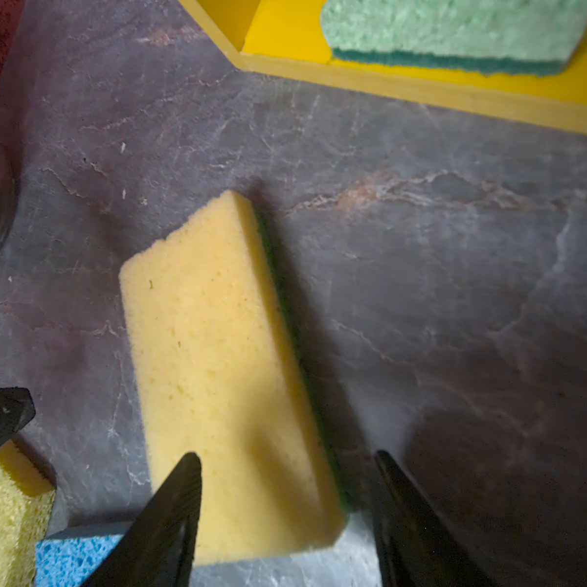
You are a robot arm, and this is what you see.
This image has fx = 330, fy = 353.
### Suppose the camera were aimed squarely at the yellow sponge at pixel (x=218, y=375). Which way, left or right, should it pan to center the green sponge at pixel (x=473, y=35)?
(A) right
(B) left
A

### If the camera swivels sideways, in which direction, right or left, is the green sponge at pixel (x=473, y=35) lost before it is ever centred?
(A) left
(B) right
A

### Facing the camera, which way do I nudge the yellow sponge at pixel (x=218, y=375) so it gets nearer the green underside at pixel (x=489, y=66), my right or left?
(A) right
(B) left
B

